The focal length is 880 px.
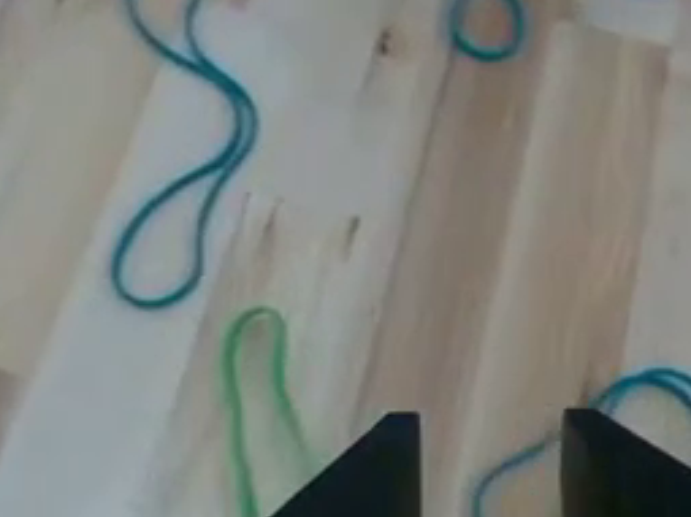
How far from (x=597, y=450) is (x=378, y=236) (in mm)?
201

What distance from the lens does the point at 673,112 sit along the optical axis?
1.006 feet

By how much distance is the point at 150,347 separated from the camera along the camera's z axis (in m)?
0.275

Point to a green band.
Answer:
(258, 404)

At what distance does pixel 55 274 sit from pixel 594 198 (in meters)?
0.177

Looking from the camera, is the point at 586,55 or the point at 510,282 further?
the point at 586,55

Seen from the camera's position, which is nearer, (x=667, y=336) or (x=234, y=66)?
(x=667, y=336)

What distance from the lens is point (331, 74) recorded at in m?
0.315

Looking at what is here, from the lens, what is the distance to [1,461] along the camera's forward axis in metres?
0.261

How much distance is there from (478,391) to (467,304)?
2.9 centimetres

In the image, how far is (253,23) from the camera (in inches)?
12.77

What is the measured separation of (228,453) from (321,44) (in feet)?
0.489

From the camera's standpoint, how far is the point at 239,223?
29.1cm

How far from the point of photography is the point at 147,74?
0.316m

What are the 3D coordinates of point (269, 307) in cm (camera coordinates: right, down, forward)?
(-2.3, 1.6, 27.9)

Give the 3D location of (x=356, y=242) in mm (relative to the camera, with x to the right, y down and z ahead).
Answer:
(4, -5, 288)

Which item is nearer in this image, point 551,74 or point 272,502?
point 272,502

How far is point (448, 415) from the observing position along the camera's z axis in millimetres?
264
